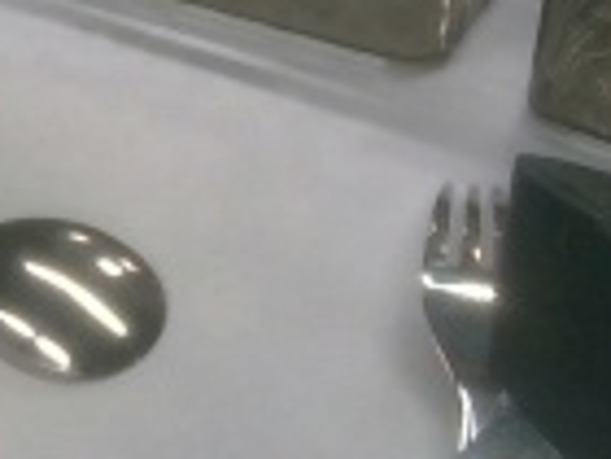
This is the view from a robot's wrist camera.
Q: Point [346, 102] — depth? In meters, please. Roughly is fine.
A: ~0.26 meters
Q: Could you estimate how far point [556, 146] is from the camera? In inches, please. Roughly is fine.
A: ~10 inches
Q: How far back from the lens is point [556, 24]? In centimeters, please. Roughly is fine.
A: ~23 centimeters
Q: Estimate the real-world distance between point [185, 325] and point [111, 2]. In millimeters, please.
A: ~133 millimeters
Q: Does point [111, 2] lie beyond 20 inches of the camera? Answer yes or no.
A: no
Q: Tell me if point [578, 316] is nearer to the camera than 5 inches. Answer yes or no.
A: yes
